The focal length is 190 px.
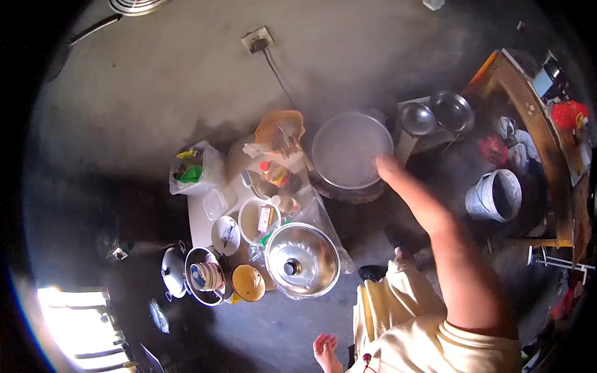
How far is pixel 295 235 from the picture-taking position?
0.666 meters

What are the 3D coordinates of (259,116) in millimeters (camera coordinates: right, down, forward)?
(-265, -363, 856)

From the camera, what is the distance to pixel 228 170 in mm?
999

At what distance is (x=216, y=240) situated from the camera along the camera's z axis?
885mm

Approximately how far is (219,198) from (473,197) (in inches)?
61.11

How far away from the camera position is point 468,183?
1104mm

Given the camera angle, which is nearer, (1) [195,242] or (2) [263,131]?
(2) [263,131]

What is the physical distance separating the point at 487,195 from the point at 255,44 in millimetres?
1320

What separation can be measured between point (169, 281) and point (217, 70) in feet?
4.398

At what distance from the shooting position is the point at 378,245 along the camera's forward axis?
1153mm

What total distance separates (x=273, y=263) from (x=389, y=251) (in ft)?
2.495

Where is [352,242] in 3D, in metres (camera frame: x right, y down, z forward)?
(0.263, 0.355, 1.258)

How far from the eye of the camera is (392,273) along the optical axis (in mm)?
684

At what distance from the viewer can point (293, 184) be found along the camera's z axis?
2.591 ft

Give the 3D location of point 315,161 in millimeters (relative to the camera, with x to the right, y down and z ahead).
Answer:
(7, -130, 825)

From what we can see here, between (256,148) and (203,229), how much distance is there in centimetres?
55.7

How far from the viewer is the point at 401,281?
0.599 metres

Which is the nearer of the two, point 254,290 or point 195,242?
point 254,290

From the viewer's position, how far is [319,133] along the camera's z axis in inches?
31.61

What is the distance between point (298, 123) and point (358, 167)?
1.044ft
